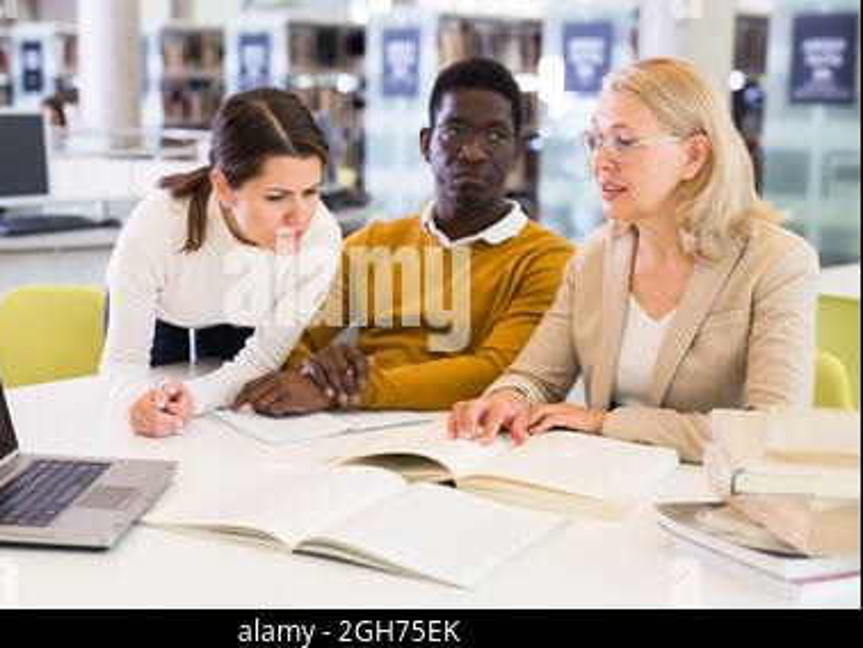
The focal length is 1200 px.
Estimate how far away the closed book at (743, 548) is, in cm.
135.9
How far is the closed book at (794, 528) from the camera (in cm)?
125.8
